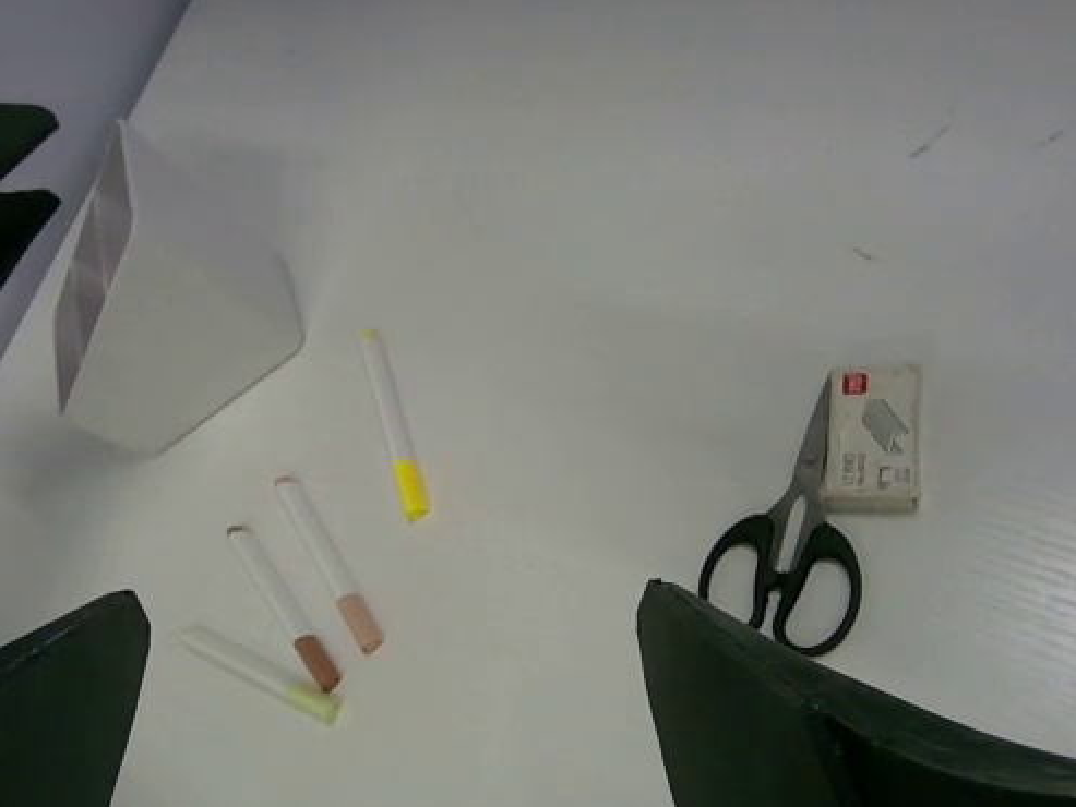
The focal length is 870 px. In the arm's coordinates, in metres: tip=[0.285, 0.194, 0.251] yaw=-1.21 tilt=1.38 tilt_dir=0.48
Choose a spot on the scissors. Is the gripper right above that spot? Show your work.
Scissors: at (786, 539)
Going straight down, the gripper lands at: (735, 776)
Offset right in the image ≈ 0.035 m
Offset up in the image ≈ 0.085 m
Image right, in the arm's axes = (cos(yaw), sin(yaw)) = (cos(-1.21), sin(-1.21)) = (0.353, -0.936)
Image up, in the arm's axes = (-sin(yaw), cos(yaw)) = (0.936, 0.353)
Move = offset right × image right + offset up × image up = 0.035 × (0.353, -0.936) + 0.085 × (0.936, 0.353) = (0.092, -0.003) m
New position = tip + move = (0.285, 0.194) + (0.092, -0.003) = (0.377, 0.191) m
Distance to move = √(0.092² + (-0.003)²) = 0.092 m
Lined up (within 0.02 m)? 0.092 ≥ 0.02, so no
